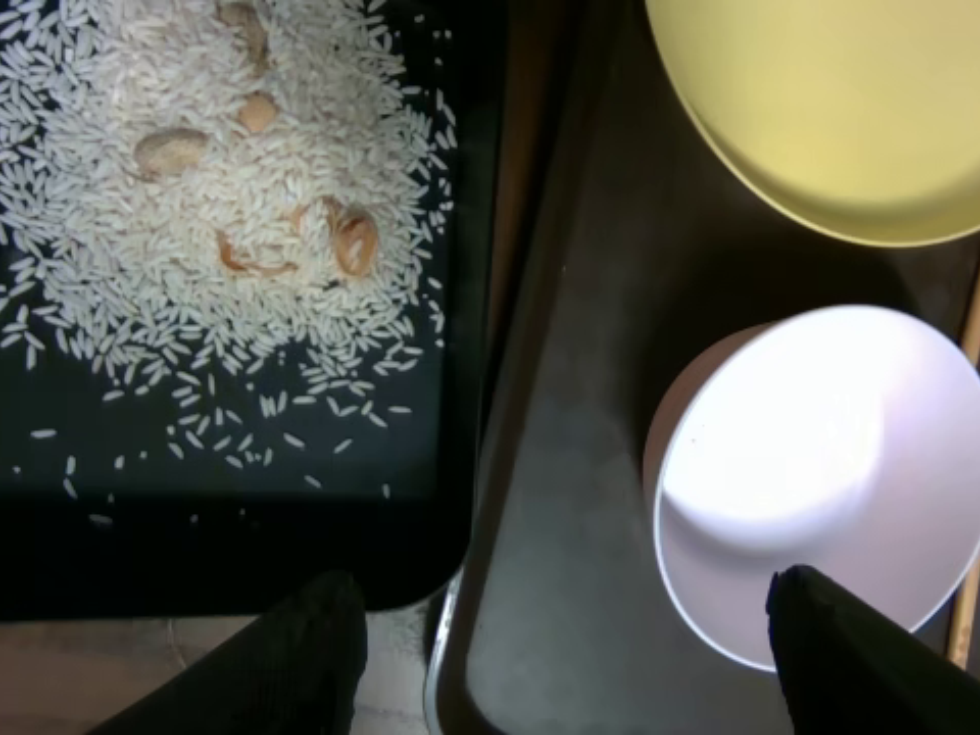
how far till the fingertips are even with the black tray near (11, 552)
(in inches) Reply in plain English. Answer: The black tray near (11, 552) is 3.1 inches ahead.
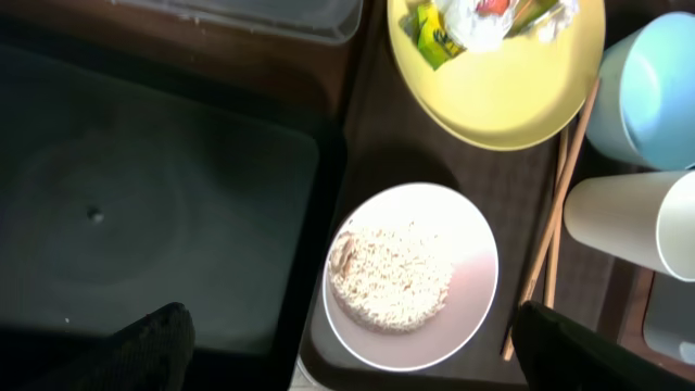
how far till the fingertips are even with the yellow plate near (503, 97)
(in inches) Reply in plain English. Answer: The yellow plate is 8.4 inches ahead.
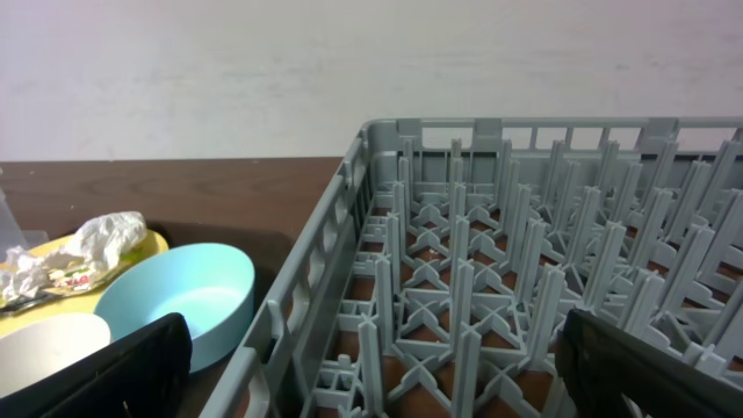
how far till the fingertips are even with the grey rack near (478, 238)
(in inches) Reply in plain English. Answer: The grey rack is 10.2 inches ahead.
